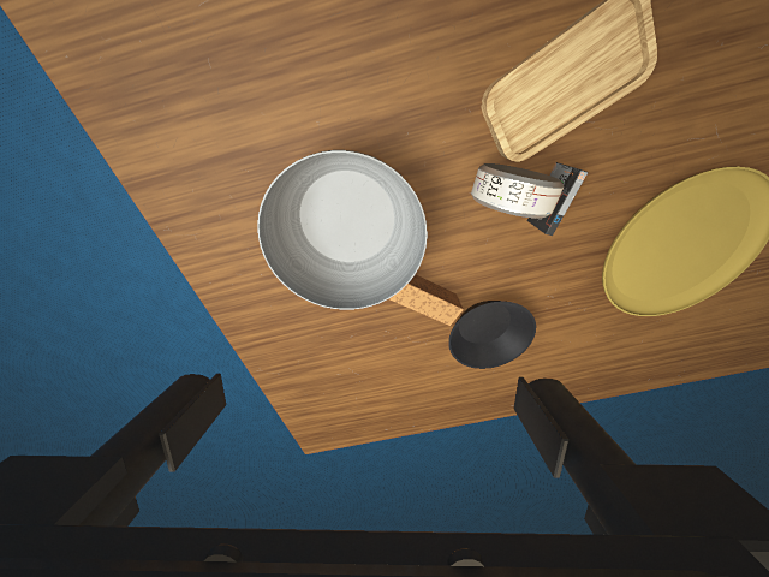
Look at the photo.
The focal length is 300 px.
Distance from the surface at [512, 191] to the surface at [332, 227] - 20 cm
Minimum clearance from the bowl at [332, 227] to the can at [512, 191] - 6 cm
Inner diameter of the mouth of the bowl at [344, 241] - 17 cm
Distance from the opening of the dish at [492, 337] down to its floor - 3 cm
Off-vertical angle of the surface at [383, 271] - 28°
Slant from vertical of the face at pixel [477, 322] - 90°
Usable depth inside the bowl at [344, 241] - 7 cm
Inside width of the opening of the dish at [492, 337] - 12 cm
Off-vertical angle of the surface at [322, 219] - 90°
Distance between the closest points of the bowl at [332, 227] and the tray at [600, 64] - 11 cm
